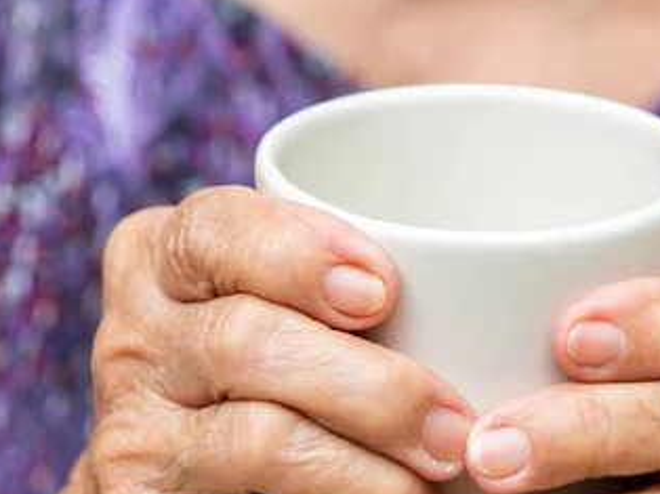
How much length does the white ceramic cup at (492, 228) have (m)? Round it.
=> 0.09m.
